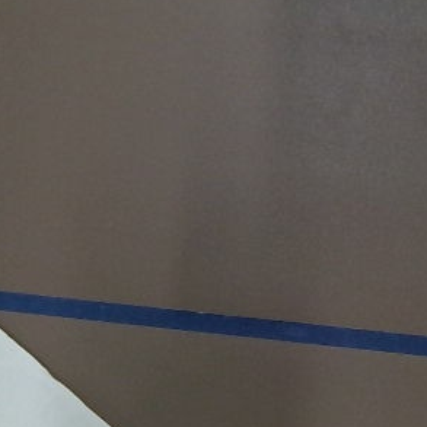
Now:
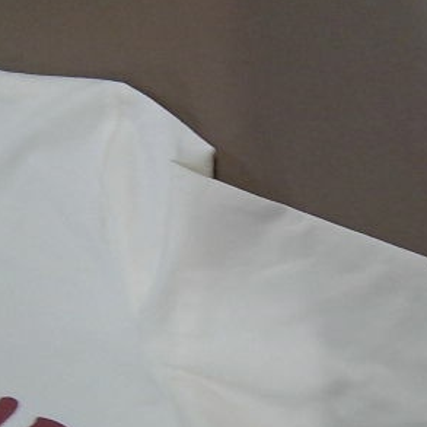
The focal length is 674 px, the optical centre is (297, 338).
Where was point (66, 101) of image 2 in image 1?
out of view
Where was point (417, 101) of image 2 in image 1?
out of view
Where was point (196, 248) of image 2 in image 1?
out of view
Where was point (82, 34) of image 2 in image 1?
out of view
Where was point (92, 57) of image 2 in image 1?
out of view
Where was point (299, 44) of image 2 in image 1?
out of view
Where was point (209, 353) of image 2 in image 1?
out of view
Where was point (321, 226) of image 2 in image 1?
out of view
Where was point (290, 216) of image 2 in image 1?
out of view
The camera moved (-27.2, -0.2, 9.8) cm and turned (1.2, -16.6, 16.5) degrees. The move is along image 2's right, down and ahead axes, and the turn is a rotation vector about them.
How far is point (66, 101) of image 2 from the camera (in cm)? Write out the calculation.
Match in image 1: out of view, so can't triangulate
Depth ~ 40.6 cm
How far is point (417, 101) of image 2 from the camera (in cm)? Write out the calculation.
Match in image 1: out of view, so can't triangulate
Depth ~ 33.7 cm
